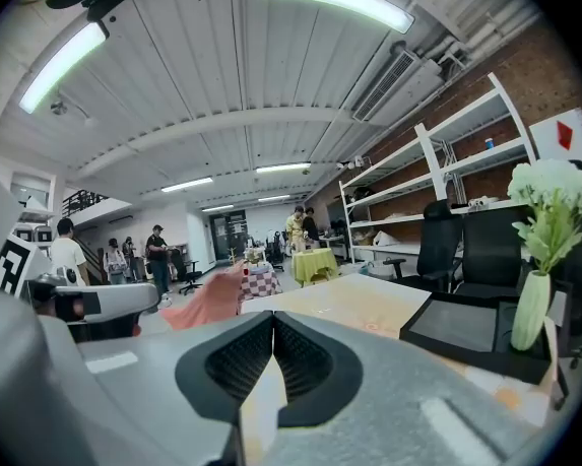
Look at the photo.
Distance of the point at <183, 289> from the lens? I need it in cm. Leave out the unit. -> 341.1
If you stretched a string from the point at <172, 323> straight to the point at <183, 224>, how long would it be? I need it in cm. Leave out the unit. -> 442.0
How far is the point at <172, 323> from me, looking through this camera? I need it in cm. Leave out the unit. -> 91.4
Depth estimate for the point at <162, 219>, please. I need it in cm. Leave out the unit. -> 415.6
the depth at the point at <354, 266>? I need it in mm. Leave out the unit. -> 2826
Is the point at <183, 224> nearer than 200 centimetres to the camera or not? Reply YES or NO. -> NO
